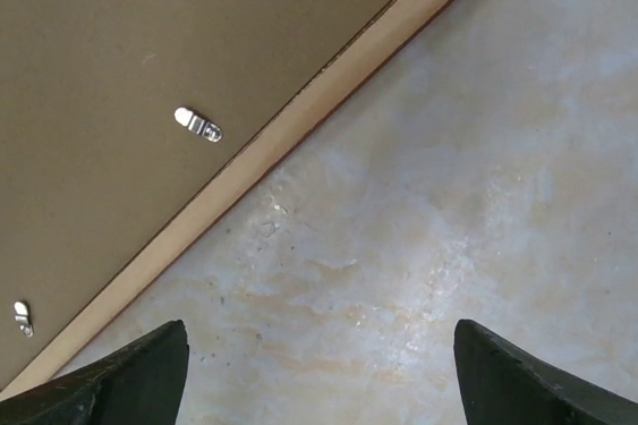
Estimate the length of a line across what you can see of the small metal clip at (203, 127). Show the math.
Real size ≈ 2.5 cm
Endpoints: (175, 111), (220, 137)
Apparent size = √((220 - 175)² + (137 - 111)²) = 52 px
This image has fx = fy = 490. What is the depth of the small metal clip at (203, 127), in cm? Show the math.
Distance = focal length × real size / apparent size = 490 × 2.5 / 52 = 23.6 cm
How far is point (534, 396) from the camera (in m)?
0.091
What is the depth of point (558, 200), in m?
0.228
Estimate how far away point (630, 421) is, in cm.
7.5
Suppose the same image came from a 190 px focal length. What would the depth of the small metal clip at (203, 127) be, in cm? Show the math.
Distance = focal length × real size / apparent size = 190 × 2.5 / 52 = 9.1 cm
